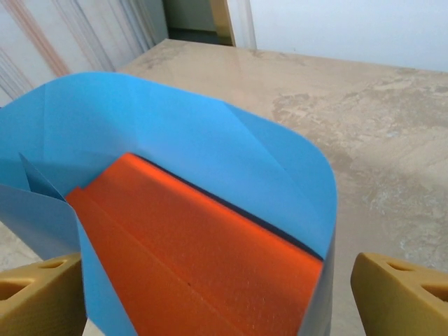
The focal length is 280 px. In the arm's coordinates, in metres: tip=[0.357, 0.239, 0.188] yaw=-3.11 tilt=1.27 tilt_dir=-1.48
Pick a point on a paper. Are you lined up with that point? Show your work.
Paper: at (72, 126)
Going straight down, the gripper lands: below the image
Offset right in the image ≈ -0.083 m
Offset up in the image ≈ 0.082 m
Image right, in the arm's axes = (cos(yaw), sin(yaw)) = (cos(-3.11), sin(-3.11)) = (-1.000, -0.032)
Image up, in the arm's axes = (-sin(yaw), cos(yaw)) = (0.032, -1.000)
Move = offset right × image right + offset up × image up = -0.083 × (-1.000, -0.032) + 0.082 × (0.032, -1.000) = (0.086, -0.079) m
Target = tip + move = (0.357, 0.239) + (0.086, -0.079) = (0.443, 0.160) m
Length of the move = √(0.086² + (-0.079)²) = 0.117 m
Lined up (within 0.02 m)? 0.117 ≥ 0.02, so no
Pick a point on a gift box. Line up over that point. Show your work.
Gift box: at (49, 143)
Going straight down, the gripper lands: below the image
Offset right in the image ≈ -0.096 m
Offset up in the image ≈ 0.073 m
Image right, in the arm's axes = (cos(yaw), sin(yaw)) = (cos(-3.11), sin(-3.11)) = (-1.000, -0.032)
Image up, in the arm's axes = (-sin(yaw), cos(yaw)) = (0.032, -1.000)
Move = offset right × image right + offset up × image up = -0.096 × (-1.000, -0.032) + 0.073 × (0.032, -1.000) = (0.098, -0.070) m
Target = tip + move = (0.357, 0.239) + (0.098, -0.070) = (0.455, 0.169) m
Length of the move = √(0.098² + (-0.070)²) = 0.120 m
Lined up already (within 0.02 m)? 0.120 ≥ 0.02, so no
